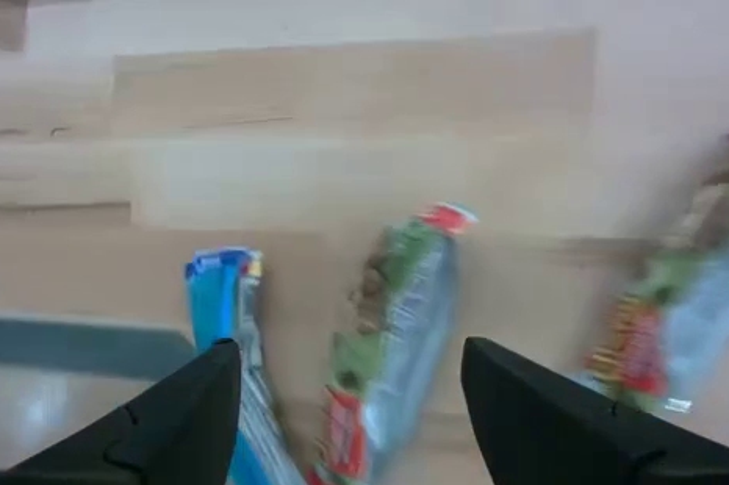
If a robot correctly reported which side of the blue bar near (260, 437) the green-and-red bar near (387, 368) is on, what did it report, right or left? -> right
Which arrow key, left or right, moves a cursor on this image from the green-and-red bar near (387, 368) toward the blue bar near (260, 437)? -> left
